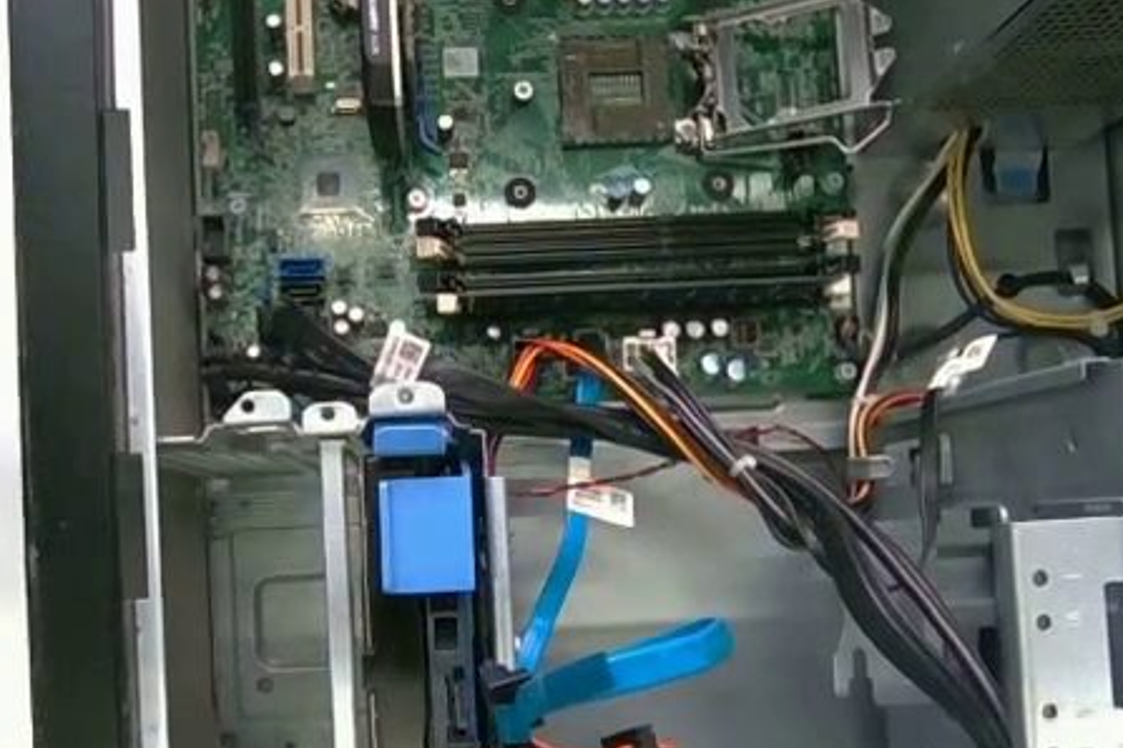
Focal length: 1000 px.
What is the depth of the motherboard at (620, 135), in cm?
36.8
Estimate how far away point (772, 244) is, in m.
0.363
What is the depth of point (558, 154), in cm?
37.4
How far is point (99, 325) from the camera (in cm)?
21.1
